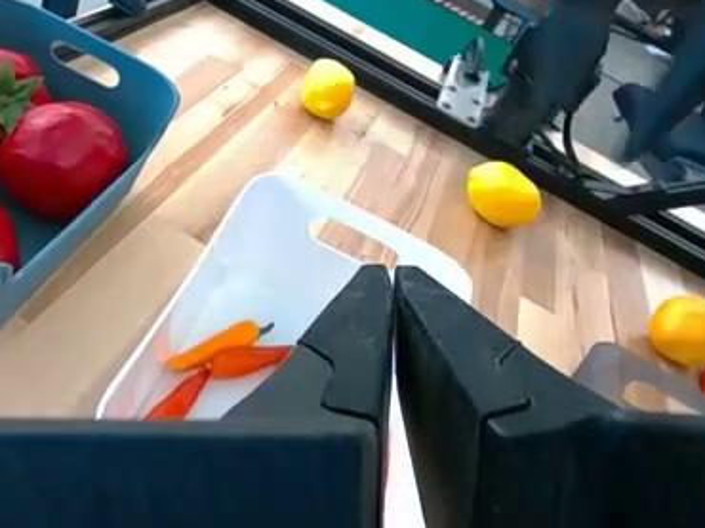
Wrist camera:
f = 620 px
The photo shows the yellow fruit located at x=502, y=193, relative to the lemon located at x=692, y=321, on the left.
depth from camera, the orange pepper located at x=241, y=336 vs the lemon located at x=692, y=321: closer
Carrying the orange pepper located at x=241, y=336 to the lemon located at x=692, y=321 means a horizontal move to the right in the frame.
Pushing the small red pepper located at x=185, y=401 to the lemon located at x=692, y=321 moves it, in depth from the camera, farther
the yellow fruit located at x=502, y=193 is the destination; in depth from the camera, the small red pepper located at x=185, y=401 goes farther
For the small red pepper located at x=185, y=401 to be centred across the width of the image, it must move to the right.
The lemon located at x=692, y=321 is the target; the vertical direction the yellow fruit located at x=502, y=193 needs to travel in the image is down.
